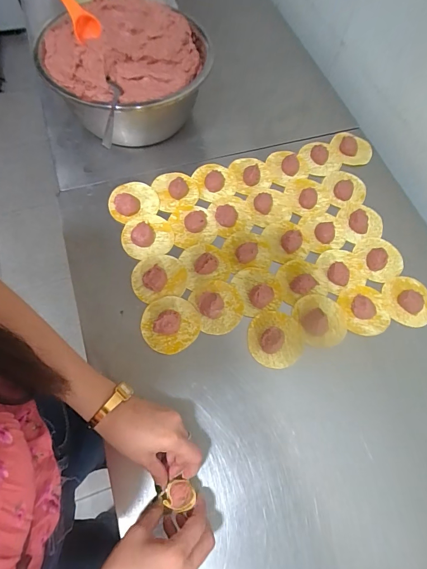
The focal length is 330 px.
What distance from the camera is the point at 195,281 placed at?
51.4cm

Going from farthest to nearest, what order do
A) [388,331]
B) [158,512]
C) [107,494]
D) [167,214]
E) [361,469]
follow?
1. [107,494]
2. [167,214]
3. [388,331]
4. [361,469]
5. [158,512]

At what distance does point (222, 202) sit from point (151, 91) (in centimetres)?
20.4

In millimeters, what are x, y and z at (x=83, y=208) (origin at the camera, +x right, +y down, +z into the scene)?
(-222, -130, 561)

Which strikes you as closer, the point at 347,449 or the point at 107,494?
the point at 347,449

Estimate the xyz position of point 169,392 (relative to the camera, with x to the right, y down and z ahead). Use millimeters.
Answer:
(-61, 147, 448)

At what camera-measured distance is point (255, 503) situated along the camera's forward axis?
40.2cm

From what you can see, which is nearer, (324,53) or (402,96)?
(402,96)

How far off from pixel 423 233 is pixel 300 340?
13.07 inches

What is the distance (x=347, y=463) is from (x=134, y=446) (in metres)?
0.274

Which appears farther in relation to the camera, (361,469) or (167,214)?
(167,214)

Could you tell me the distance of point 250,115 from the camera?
65.6cm

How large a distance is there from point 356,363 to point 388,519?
19.0cm

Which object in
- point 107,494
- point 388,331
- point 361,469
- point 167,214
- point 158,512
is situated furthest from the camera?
point 107,494

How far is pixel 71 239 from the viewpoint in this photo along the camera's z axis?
532 millimetres

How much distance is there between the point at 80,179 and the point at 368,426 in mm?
602

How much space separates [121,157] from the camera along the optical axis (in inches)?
24.69

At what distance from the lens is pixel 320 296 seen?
0.513 meters

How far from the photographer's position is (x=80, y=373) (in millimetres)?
363

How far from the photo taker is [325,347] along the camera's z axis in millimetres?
487

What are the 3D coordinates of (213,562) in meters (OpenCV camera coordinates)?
(0.000, 0.319, 0.377)

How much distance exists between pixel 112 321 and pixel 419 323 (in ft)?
1.533

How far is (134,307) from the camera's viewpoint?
0.489m
